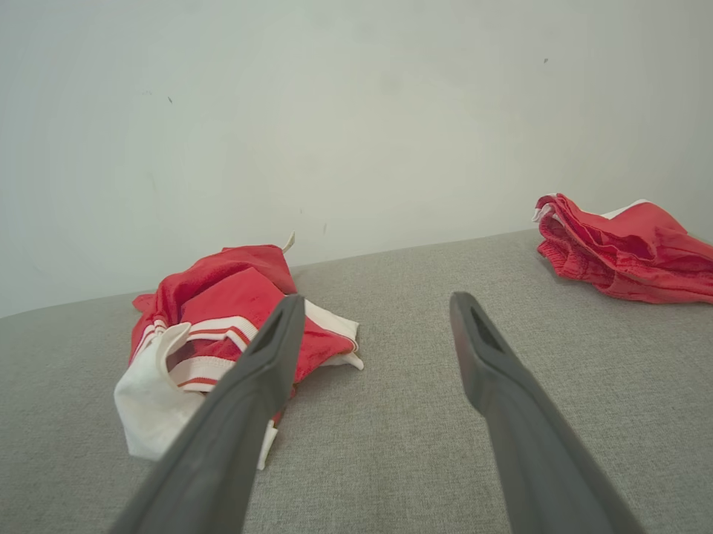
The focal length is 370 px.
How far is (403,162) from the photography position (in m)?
0.601

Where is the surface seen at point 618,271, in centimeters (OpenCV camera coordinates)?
(20.3, 0.2, 26.0)

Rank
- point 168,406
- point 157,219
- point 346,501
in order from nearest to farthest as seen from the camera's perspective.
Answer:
point 346,501
point 168,406
point 157,219

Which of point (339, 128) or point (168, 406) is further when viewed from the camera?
point (339, 128)

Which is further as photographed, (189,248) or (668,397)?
(189,248)

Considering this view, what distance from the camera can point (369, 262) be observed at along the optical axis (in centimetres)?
45.6

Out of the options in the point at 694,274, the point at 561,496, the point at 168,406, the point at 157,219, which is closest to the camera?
the point at 561,496

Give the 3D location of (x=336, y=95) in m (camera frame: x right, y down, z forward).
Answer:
(-0.029, -0.263, 0.576)

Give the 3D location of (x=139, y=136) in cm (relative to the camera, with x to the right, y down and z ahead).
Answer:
(-35.1, -21.3, 63.3)

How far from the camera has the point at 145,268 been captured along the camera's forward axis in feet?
2.378

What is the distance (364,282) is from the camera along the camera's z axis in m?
0.406

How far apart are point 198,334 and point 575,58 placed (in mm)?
616

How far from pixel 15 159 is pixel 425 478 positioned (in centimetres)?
84.7

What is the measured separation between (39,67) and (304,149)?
1.418 feet

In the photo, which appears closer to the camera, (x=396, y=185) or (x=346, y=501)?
(x=346, y=501)

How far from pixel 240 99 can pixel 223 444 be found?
622mm

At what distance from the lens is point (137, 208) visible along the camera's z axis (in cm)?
68.1

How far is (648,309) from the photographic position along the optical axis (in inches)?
10.34

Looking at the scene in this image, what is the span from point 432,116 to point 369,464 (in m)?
0.519

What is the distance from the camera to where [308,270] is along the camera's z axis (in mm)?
473

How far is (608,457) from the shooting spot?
0.174 m

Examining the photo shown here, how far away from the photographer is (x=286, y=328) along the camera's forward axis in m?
0.095
